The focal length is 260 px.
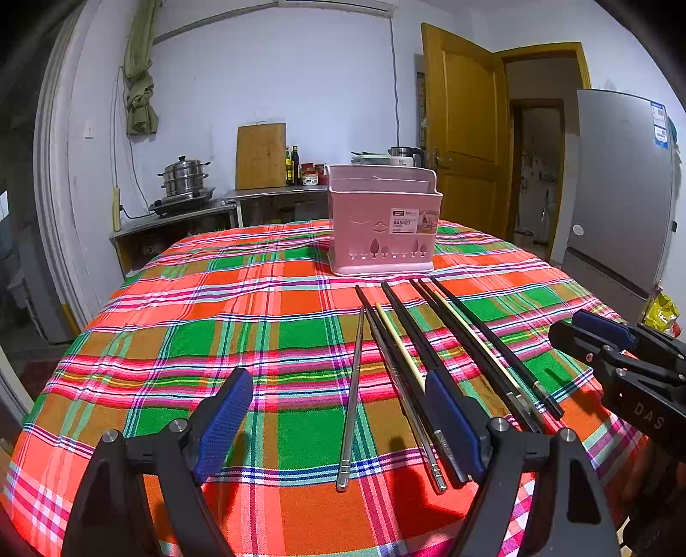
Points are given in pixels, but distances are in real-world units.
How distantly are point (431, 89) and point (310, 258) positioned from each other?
1615 mm

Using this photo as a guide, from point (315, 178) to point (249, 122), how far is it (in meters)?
0.60

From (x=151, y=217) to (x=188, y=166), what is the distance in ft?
1.14

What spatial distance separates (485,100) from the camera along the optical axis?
1.27 m

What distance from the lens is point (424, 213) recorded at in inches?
12.41

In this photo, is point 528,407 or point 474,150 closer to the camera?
point 528,407

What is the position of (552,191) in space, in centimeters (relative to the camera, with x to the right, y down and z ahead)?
(314.0, -160.6, 270.4)

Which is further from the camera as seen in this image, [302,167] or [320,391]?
[302,167]

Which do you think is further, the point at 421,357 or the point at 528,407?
the point at 421,357

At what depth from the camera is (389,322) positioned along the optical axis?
0.24 meters

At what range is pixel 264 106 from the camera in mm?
1313

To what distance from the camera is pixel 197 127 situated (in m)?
1.24

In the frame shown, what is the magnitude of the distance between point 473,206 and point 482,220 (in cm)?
16.2

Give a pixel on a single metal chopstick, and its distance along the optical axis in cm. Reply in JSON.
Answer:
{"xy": [352, 398], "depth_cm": 17.0}

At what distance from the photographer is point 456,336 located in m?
0.22

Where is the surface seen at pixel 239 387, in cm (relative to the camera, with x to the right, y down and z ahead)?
(-4.0, 3.5, 9.6)

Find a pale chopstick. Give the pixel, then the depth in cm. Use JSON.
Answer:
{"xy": [401, 346], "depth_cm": 21.1}

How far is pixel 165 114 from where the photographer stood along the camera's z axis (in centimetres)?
110.9

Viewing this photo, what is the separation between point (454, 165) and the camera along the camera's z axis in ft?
4.80
